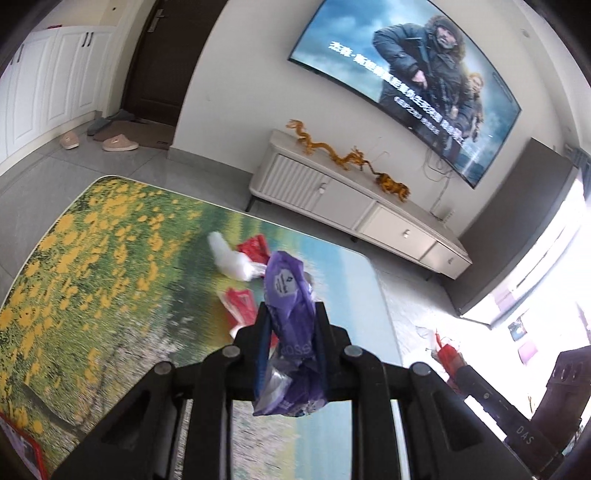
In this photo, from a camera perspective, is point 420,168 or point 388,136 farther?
point 420,168

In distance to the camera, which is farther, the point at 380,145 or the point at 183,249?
the point at 380,145

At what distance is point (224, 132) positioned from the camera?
1172 millimetres

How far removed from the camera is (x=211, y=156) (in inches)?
50.31

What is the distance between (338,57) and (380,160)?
0.68m

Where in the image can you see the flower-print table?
(92,259)

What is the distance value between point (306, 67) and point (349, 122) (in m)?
0.40

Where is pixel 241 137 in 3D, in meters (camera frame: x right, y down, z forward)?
(-0.302, -0.650, 1.198)

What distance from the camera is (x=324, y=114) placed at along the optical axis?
1.08 meters

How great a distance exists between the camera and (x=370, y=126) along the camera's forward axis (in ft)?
3.68

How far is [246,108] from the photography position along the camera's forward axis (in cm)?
107.5

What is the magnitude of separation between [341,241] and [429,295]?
2.838ft

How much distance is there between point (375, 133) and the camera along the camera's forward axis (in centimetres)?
115.0

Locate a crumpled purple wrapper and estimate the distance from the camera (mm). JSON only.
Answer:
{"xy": [286, 295], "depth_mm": 113}

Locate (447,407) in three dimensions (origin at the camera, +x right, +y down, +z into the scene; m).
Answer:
(0.050, 0.052, 0.047)

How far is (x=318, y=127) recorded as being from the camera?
1.14 meters

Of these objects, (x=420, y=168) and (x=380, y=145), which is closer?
(x=380, y=145)

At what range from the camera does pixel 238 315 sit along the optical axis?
0.23m

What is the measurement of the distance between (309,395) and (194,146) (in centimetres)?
147.7
